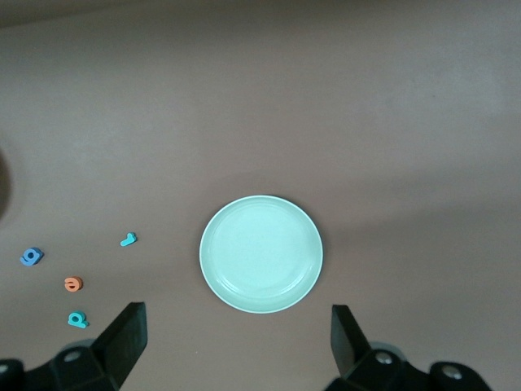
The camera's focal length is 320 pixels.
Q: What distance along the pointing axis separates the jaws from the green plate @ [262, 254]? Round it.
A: 36 centimeters
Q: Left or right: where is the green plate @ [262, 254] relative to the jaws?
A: Right
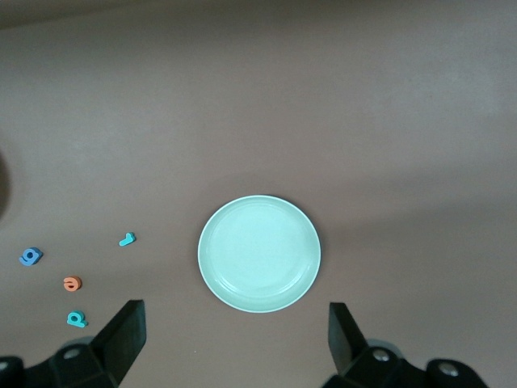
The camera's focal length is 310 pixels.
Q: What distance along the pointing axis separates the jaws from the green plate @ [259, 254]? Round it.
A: 35 centimeters
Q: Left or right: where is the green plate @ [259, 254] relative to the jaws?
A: Right
